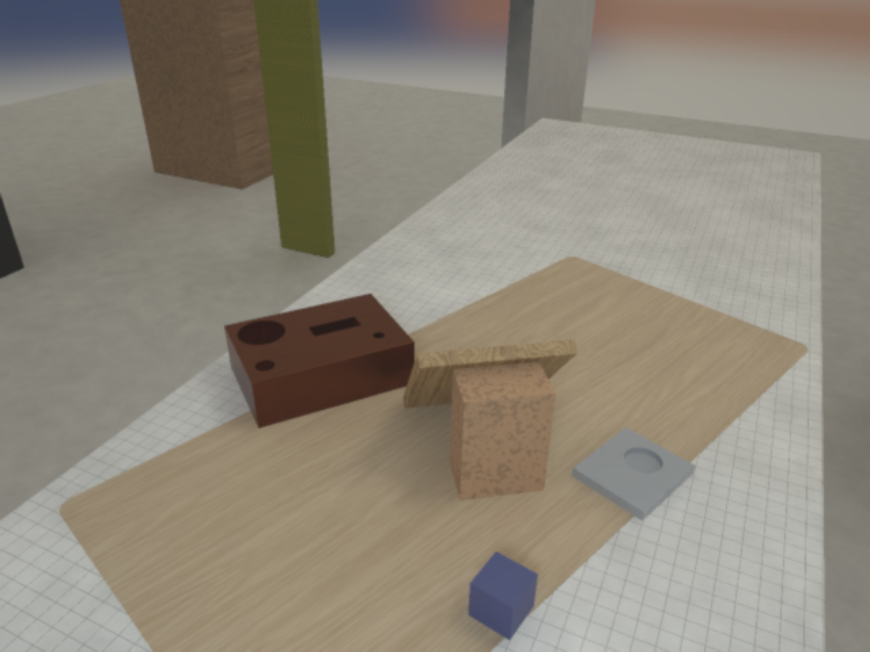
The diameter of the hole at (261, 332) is 4.1 centimeters.
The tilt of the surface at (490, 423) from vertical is 0°.
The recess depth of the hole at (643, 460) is 0.5 centimeters.
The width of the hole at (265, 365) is 1.6 centimeters.
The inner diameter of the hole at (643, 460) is 2.8 centimeters.
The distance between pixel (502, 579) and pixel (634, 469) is 16.5 centimeters.
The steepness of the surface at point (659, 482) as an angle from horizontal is 0°.
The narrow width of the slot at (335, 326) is 1.7 centimeters.
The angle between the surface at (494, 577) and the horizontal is 0°.
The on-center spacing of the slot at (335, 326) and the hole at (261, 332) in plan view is 6.3 centimeters.
